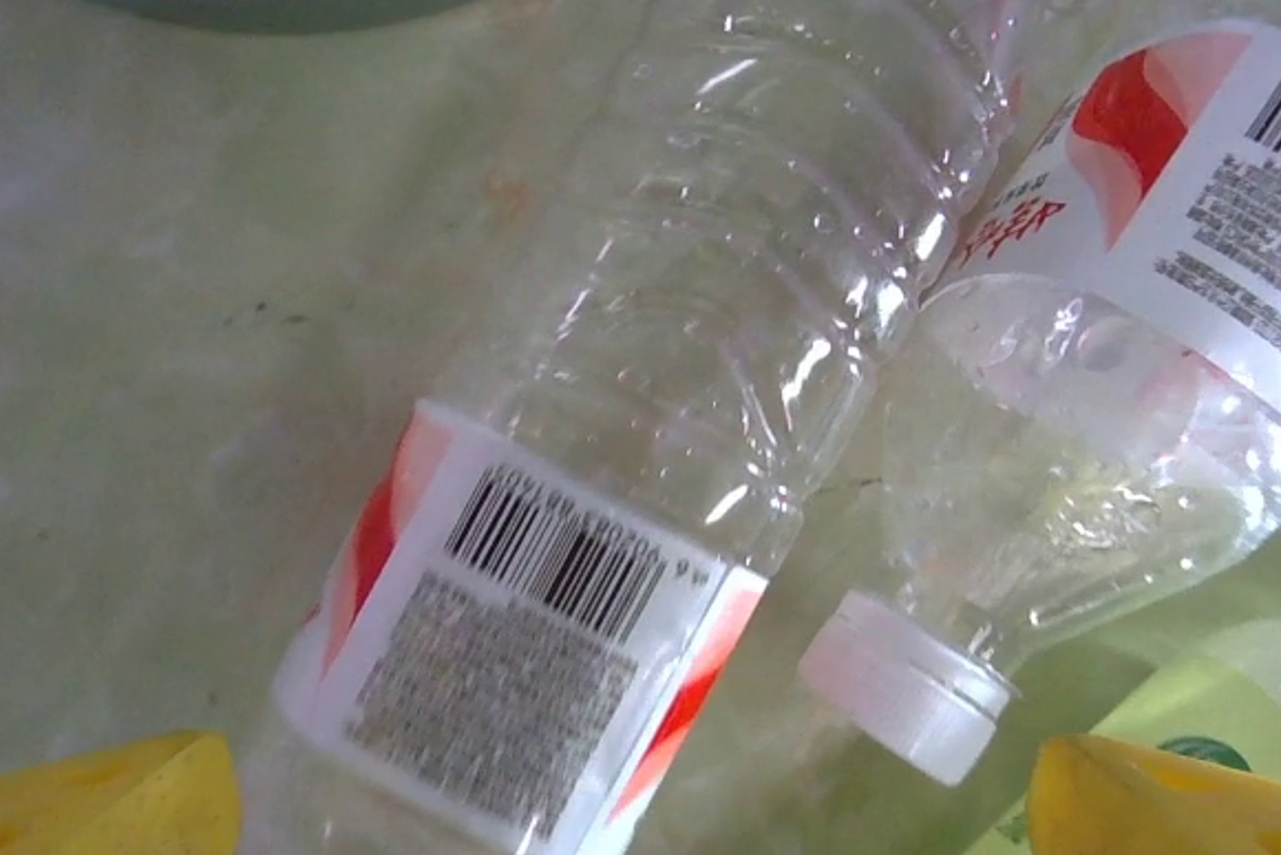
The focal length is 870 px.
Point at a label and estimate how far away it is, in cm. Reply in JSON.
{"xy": [511, 655], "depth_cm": 11.7}
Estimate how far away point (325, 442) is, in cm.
17.6
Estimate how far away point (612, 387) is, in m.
0.121
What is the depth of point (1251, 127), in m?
0.122
